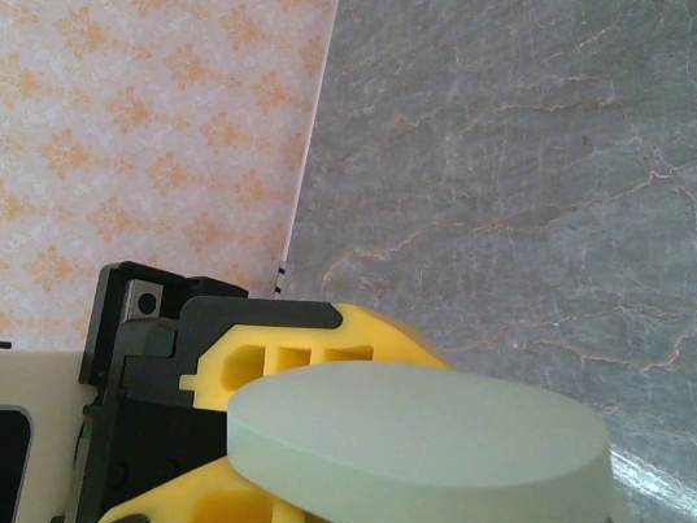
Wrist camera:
Distance from camera to the spot at (687, 389): does it exceed 640 mm? (Y/N) -> N
What distance is the spot at (203, 113) from the camera at, in mm? Roughly is fine. -> 686 mm
Judging from the image, how far is the spot at (21, 144) from the spot at (427, 103), in mm? Roughly is fine. -> 463 mm
please estimate depth for the spot at (427, 103)
Report lengths in mm. Roughly is fine. -> 515 mm
Give an estimate of the distance between the spot at (687, 389) and the spot at (271, 301). Report lengths in mm. Roughly is fine. -> 307 mm
Tell me the distance from the camera to the spot at (21, 144). Report lengths in mm. Roughly is fine. -> 575 mm
Along the viewing direction, how far away is the spot at (277, 153), in mm? Roughly is fine. -> 763 mm
